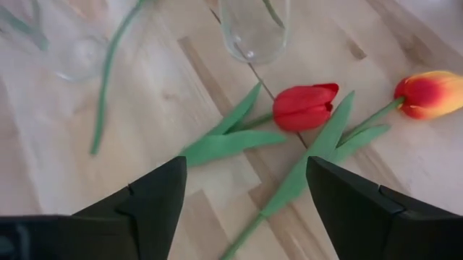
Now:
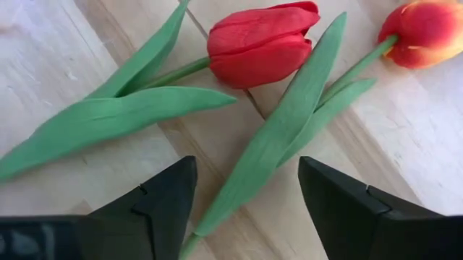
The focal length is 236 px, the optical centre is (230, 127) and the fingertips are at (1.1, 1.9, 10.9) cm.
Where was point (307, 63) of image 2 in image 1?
[331, 118]
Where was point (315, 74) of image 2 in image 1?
[335, 125]
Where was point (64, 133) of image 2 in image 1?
[197, 152]
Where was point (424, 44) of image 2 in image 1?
[421, 104]
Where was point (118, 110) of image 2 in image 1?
[223, 141]
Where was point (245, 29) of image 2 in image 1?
[292, 100]
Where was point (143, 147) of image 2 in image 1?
[233, 163]
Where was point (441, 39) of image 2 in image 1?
[432, 102]
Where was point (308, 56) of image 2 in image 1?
[331, 115]
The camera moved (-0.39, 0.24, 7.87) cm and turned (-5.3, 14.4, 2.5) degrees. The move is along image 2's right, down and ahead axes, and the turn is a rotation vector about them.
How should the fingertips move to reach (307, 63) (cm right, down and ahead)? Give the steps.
Match in image 1: (331, 118)
Lens distortion: small
With the camera's turn undone = (331, 118) rotated by (5.3, -14.4, -2.5) degrees = (266, 94)
Parallax in x = 266 − 307 = -41 px
Pixels from centre = 266 − 230 = 36 px
Depth = (focal length × move right − pixels from centre × move ahead) ÷ parallax = (236 × (-0.39) − 36 × 7.87) ÷ (-41) = (-92.04 − 283.32) ÷ (-41) = -375.36 ÷ (-41) = 9.2 cm
Right of the camera = (x − centre x) × depth ÷ focal length = (307 − 230) × 9.2 ÷ 236 = 3.0 cm
Down from the camera = (y − centre y) × depth ÷ focal length = (63 − 127) × 9.2 ÷ 236 = -2.5 cm
From the fingertips = (right, down, depth) − fingertips = (3.0, -2.5, 9.2) − (1.1, 1.9, 10.9) = (1.9, -4.4, -1.7) cm
Is that point where the fingertips would close? no
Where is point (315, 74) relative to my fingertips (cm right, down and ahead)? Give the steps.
Match in image 1: (335, 125)
Lens distortion: small
With the camera's turn undone = (335, 125) rotated by (5.3, -14.4, -2.5) degrees = (270, 101)
Parallax in x = 270 − 315 = -45 px
Pixels from centre = 270 − 230 = 40 px
Depth = (focal length × move right − pixels from centre × move ahead) ÷ parallax = (236 × (-0.39) − 40 × 7.87) ÷ (-45) = (-92.04 − 314.8) ÷ (-45) = -406.84 ÷ (-45) = 9.0 cm
Right of the camera = (x − centre x) × depth ÷ focal length = (315 − 230) × 9.0 ÷ 236 = 3.2 cm
Down from the camera = (y − centre y) × depth ÷ focal length = (74 − 127) × 9.0 ÷ 236 = -2.0 cm
From the fingertips = (right, down, depth) − fingertips = (3.2, -2.0, 9.0) − (1.1, 1.9, 10.9) = (2.1, -3.9, -1.9) cm
Is that point where the fingertips would close? no
